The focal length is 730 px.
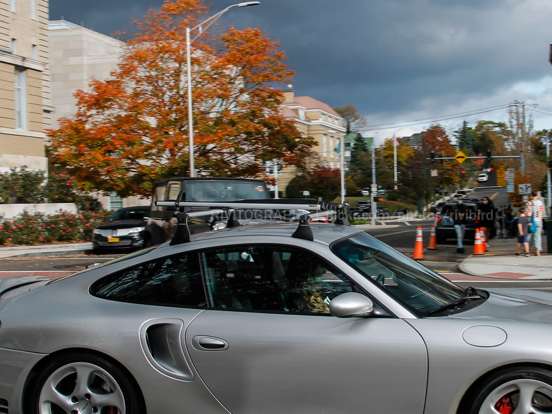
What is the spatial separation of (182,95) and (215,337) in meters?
29.3

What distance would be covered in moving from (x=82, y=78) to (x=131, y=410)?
206ft

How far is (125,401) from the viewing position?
418 cm

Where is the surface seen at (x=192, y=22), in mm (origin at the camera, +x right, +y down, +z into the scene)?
(-3625, -8118, 32774)

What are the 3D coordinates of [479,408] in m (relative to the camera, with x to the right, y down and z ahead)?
(1.03, 1.02, 3.61)

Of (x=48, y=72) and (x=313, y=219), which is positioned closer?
(x=313, y=219)

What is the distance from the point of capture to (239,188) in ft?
47.4

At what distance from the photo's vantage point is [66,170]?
105 feet

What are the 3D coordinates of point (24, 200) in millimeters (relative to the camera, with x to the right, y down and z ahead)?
(-9930, -244, 30206)

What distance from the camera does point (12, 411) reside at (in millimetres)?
4432

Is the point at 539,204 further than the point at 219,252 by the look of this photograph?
Yes

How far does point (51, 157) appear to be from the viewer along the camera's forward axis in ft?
115

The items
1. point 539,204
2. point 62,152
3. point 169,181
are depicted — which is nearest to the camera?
point 169,181

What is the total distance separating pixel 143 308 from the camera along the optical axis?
433cm

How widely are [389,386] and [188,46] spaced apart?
2713cm

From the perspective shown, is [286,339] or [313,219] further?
[313,219]

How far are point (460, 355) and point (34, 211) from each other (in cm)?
2778

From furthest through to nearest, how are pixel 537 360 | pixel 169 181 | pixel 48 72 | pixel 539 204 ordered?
1. pixel 48 72
2. pixel 539 204
3. pixel 169 181
4. pixel 537 360

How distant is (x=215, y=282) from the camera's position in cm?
432

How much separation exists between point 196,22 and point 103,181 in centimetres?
815

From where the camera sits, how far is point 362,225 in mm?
58704

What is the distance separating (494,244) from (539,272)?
37.7 feet

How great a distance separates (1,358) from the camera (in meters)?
4.47
